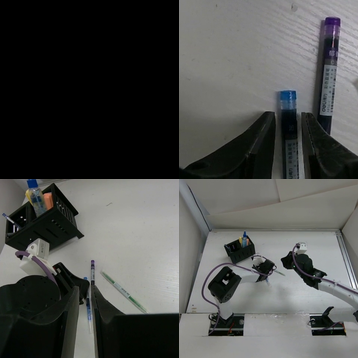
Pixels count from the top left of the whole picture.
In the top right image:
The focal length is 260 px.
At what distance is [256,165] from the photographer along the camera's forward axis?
3.54 inches

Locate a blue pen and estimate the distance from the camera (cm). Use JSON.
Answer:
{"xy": [288, 147], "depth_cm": 15.0}

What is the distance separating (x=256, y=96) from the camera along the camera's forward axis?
152mm

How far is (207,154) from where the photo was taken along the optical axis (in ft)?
0.50

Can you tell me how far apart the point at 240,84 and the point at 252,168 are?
2.93 inches

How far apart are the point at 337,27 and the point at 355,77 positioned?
3.3 centimetres

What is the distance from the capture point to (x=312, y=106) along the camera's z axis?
0.15 meters

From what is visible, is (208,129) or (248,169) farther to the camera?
(208,129)

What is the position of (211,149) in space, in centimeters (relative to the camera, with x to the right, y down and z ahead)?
(-3.3, 3.5, 15.1)

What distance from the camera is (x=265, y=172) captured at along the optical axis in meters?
0.12

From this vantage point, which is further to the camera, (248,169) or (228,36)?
(228,36)

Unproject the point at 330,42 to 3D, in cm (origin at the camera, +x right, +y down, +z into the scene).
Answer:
(3.6, -2.8, 14.7)

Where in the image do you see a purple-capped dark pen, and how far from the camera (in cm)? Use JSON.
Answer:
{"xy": [328, 76], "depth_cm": 14.7}

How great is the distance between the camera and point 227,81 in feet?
0.49

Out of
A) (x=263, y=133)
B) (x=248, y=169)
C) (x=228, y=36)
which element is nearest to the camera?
(x=248, y=169)

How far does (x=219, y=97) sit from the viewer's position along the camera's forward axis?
5.92 inches

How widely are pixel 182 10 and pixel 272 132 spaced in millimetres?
84

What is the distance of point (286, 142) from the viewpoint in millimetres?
150

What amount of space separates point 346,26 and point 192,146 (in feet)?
0.38
